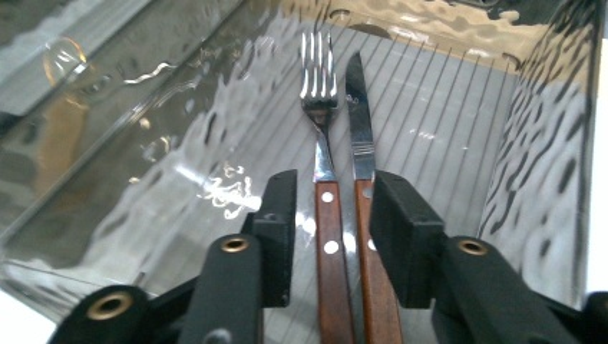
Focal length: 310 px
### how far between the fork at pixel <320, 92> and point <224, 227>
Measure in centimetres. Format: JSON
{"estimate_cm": 10.9}

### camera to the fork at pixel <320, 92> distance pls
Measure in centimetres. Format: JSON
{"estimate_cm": 21.3}

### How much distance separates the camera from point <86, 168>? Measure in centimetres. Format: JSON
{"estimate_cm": 10.4}

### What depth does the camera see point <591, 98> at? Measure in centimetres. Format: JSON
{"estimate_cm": 11.6}

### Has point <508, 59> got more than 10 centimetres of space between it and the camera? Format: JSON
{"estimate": true}

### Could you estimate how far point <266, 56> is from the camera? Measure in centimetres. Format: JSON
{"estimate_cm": 18.9}

